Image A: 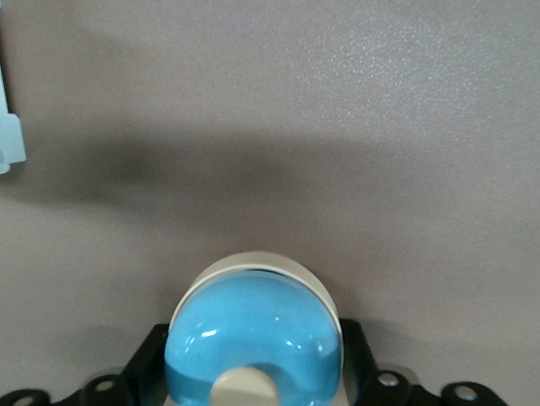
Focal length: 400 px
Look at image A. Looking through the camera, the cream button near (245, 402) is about 12 centimetres away.
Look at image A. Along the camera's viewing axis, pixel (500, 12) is 12 centimetres out.
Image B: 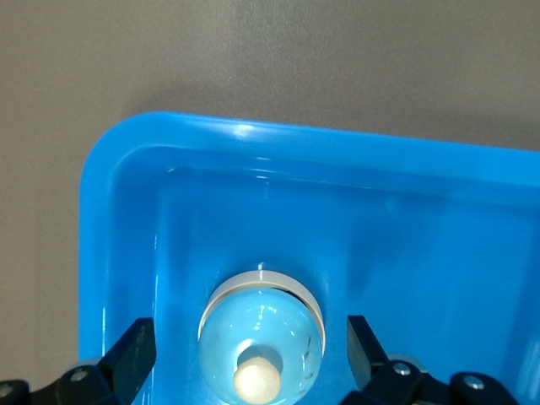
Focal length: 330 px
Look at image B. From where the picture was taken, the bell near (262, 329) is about 14 centimetres away.
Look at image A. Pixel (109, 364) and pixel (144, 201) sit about 7 centimetres from each other.
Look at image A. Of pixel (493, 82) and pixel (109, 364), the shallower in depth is pixel (493, 82).
